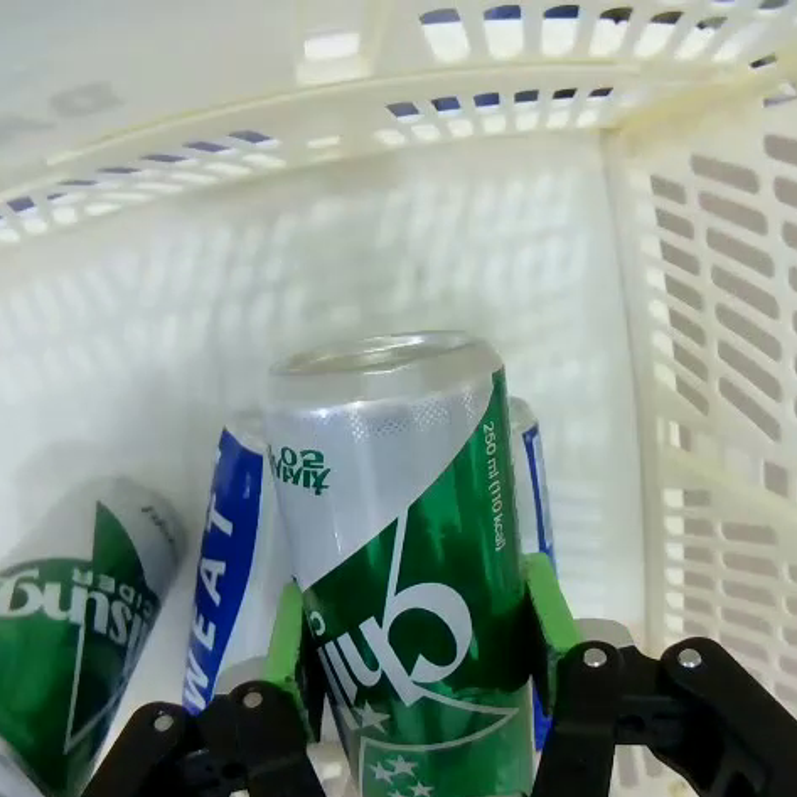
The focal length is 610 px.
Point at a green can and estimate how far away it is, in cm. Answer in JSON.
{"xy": [406, 540], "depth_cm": 10.9}
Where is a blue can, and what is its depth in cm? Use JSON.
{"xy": [233, 558], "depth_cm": 17.7}
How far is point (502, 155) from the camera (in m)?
0.207
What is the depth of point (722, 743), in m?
0.083
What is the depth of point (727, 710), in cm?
8.4
